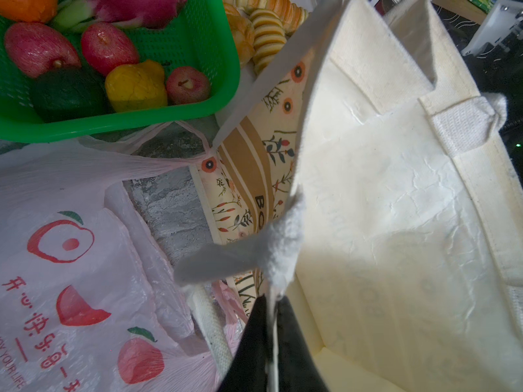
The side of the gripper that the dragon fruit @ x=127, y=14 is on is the left.
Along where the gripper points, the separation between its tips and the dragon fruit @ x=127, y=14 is 28.1cm.
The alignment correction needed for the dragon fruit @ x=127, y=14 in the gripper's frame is 18.2cm to the left and 14.3cm up.
